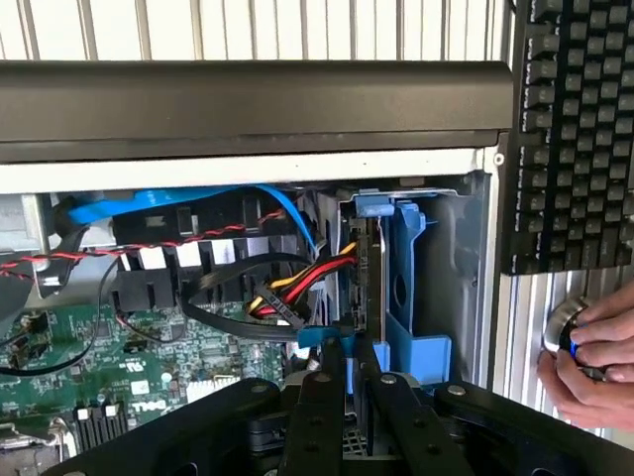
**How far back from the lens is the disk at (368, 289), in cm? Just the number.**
19.5

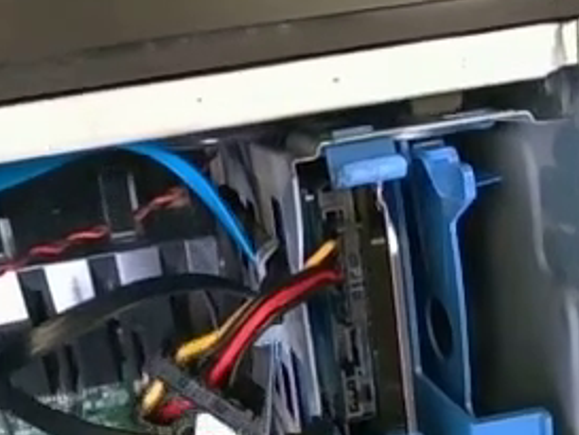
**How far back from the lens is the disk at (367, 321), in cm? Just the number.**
20.4

